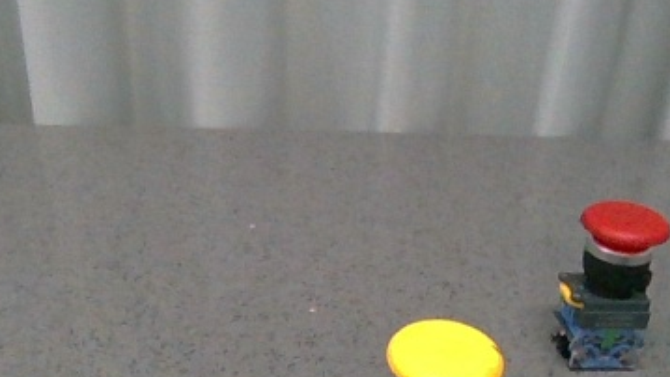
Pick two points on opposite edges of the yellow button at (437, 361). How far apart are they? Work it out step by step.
Actual size ≈ 3.8 cm
Edges: (389, 361), (502, 361)
Size in pixels = 502 − 389 = 113 px
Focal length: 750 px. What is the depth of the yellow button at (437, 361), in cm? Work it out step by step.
Distance = focal length × actual size ÷ size in pixels = 750 × 3.8 ÷ 113 = 25.2 cm
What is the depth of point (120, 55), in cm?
66.5
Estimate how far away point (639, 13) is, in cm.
62.5
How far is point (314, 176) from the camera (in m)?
0.574
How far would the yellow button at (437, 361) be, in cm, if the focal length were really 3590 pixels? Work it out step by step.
Distance = focal length × actual size ÷ size in pixels = 3590 × 3.8 ÷ 113 = 120.7 cm
